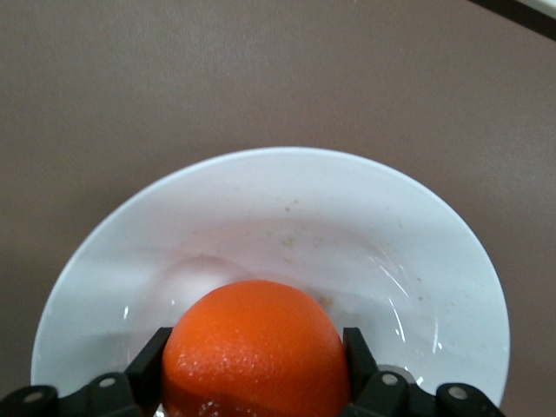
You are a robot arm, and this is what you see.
The camera sees the spot at pixel (284,146) at a depth of 17 cm.
The distance between the lens and the spot at pixel (122,179) is 16 cm.
The picture puts the spot at pixel (215,236) at a depth of 16 cm.
The vector from the spot at pixel (284,146) to the spot at pixel (215,236) has a length of 6 cm.
The spot at pixel (484,37) lies at roughly 17 cm from the camera.
